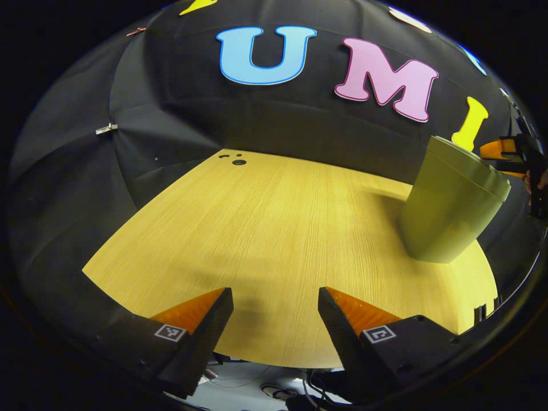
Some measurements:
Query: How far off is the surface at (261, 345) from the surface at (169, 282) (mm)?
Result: 189 mm
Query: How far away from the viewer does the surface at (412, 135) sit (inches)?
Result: 17.4 in
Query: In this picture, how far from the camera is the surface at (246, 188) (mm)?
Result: 512 mm
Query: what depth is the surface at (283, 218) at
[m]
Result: 0.420 m
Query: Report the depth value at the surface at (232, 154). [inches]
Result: 28.1 in
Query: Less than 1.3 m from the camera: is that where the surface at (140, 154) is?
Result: Yes
